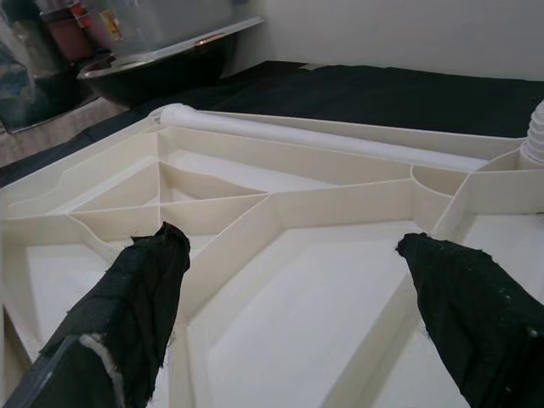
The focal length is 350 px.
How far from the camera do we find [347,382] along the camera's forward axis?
14.8cm

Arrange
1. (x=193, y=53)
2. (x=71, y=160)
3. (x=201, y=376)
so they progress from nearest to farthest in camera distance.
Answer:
(x=201, y=376)
(x=71, y=160)
(x=193, y=53)

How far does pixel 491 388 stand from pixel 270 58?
0.81 meters

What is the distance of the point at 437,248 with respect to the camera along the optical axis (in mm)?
86

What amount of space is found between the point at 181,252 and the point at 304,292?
11.2 cm

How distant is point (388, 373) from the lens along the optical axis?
0.15 m

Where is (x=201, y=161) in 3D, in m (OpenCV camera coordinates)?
(-0.082, -0.048, 0.391)

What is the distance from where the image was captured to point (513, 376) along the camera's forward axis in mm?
61

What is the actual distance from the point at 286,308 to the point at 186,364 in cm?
5.8

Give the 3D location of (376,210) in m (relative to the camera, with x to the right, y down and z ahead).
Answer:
(0.066, 0.004, 0.225)

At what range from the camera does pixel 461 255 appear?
0.08 meters

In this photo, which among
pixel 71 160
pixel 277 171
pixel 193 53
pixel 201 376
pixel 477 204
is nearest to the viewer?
pixel 201 376

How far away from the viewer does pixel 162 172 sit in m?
0.37

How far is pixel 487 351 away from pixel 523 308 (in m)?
0.01

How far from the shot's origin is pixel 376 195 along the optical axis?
0.727ft

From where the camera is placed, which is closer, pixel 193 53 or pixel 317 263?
pixel 317 263

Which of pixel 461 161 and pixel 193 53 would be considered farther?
pixel 193 53

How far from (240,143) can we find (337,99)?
0.670ft

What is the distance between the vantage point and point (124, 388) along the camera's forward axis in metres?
0.06

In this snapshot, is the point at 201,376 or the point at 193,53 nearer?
the point at 201,376

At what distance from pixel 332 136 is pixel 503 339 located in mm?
255

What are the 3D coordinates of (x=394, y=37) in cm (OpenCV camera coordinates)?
(18.9, -26.2, 53.8)

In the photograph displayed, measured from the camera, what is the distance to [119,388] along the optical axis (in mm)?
63
